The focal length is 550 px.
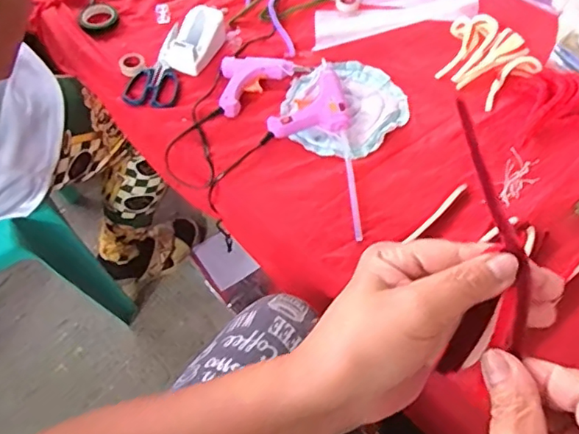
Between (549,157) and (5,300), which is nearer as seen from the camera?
(549,157)

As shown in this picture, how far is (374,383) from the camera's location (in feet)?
0.90

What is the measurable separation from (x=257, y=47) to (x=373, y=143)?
24.4 cm

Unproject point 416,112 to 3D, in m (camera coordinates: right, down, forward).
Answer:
(0.172, -0.142, 0.755)

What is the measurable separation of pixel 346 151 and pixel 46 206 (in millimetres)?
453

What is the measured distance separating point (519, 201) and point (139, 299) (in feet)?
2.59

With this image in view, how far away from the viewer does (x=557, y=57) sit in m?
0.77

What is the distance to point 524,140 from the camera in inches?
27.91

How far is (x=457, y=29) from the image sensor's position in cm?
79.4

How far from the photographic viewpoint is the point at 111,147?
0.84 meters

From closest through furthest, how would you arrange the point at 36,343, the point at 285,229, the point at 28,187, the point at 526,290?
the point at 526,290 → the point at 285,229 → the point at 28,187 → the point at 36,343

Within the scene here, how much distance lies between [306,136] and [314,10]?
0.800 feet

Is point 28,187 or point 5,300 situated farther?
point 5,300

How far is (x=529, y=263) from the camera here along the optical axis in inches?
11.08

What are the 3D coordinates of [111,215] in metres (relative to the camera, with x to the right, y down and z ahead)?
(-0.329, -0.002, 1.001)

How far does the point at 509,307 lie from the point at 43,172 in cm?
67.2

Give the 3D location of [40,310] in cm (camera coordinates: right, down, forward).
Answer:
(-54.0, 20.3, 116.4)

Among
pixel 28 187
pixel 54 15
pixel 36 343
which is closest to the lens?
pixel 28 187

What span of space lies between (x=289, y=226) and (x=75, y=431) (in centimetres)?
38.4

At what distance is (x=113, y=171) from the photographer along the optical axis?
0.93 meters

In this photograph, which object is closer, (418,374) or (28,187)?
(418,374)

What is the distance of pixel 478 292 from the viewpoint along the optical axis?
0.27 m

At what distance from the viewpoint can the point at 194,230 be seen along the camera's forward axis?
1226 millimetres
